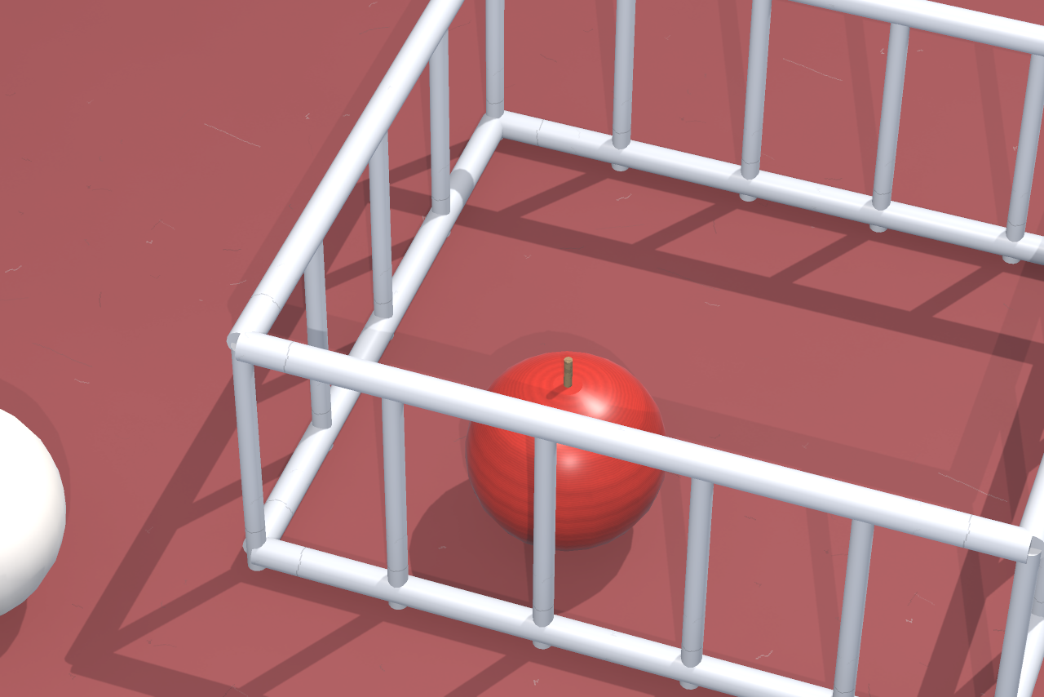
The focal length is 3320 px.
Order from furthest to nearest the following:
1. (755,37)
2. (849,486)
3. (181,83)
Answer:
1. (181,83)
2. (755,37)
3. (849,486)

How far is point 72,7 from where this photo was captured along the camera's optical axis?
46.67 inches

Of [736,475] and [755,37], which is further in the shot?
[755,37]

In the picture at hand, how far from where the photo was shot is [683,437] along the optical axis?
3.389ft

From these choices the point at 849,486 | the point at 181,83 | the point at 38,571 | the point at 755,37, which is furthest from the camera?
the point at 181,83

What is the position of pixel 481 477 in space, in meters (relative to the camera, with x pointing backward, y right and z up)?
(-0.975, -0.012, -0.038)

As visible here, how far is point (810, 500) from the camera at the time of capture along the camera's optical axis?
88.8 cm

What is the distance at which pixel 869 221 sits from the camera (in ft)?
3.603

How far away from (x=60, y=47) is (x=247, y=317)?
0.885ft

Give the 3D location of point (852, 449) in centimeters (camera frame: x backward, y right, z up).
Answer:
(-103.0, 10.3, -3.1)

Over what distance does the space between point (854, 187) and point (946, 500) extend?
146 millimetres

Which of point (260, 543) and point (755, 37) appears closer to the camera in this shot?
point (260, 543)

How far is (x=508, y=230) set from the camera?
110.2cm

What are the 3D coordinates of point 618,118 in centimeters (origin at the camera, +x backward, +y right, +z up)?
(-110.7, 3.2, 7.7)

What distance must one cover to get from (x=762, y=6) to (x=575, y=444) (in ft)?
0.693

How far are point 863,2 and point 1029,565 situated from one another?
0.233 m

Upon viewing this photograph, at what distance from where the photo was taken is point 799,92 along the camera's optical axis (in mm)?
1154

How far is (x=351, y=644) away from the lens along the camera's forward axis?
0.972m

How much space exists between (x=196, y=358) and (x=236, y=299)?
3.0cm

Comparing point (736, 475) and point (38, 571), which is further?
point (38, 571)

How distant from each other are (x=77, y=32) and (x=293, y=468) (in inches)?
9.47

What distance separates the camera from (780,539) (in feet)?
3.289

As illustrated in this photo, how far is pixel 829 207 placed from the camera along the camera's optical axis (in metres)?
1.100
